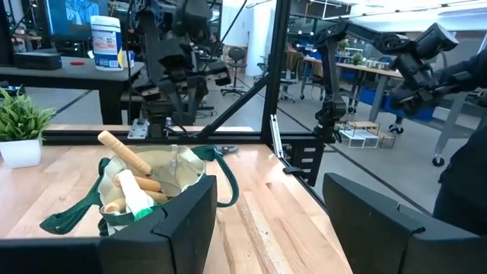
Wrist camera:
Give me the side offset to the bag at [175, 160], measured from the fingertips.
(A) left 12.3 cm
(B) right 12.3 cm
Answer: (A)
how far ahead of the gripper tips is the bag at [175, 160] along its axis
(A) 47.6 cm
(B) 26.1 cm
Answer: (B)
